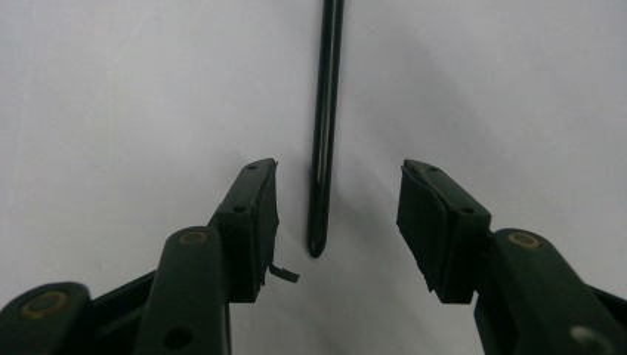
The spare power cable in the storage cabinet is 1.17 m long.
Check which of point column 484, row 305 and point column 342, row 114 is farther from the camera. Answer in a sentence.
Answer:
Of point column 484, row 305 and point column 342, row 114, the camera is farther from point column 342, row 114.
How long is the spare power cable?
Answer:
The spare power cable is 1.17 m long.
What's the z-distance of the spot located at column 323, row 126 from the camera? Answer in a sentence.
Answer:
Along the camera's viewing axis, the spot located at column 323, row 126 is 11.6 cm out.
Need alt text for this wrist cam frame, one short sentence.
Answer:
An open black gripper with a thin dark rod between its jaws over a plain pale surface.
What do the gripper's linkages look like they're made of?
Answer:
Black plastic or coated metal
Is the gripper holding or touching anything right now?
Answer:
No, jaws are open and empty
